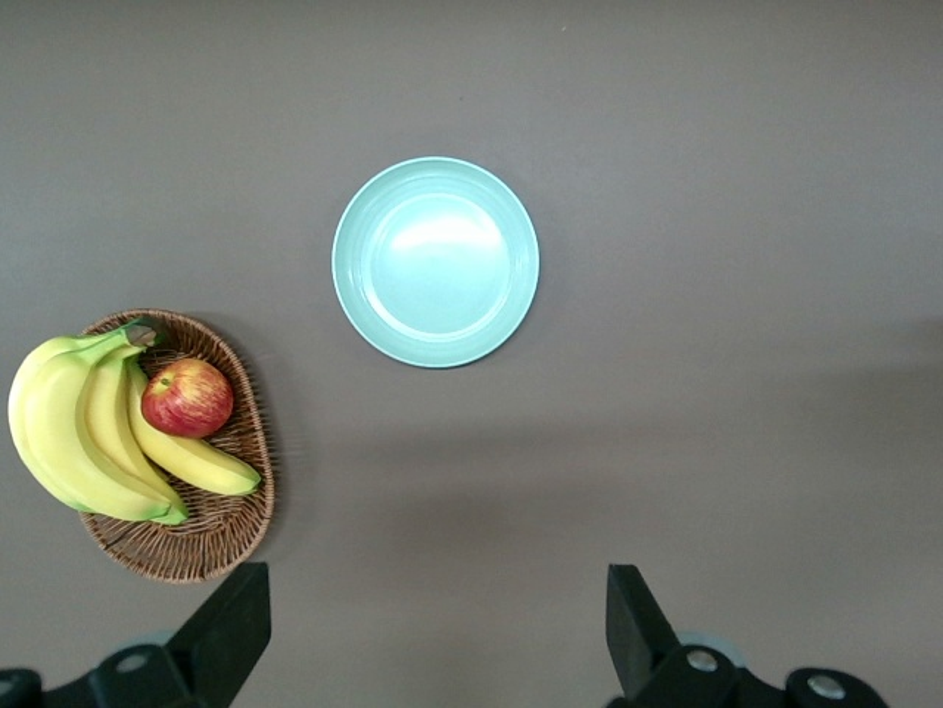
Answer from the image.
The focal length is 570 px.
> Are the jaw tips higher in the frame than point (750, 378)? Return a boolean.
false
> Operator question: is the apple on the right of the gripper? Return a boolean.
false
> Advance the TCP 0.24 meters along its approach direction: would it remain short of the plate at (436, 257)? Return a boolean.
true
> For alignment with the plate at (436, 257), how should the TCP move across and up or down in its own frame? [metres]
0.03 left / 0.13 up
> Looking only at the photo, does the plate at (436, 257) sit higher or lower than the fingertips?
higher
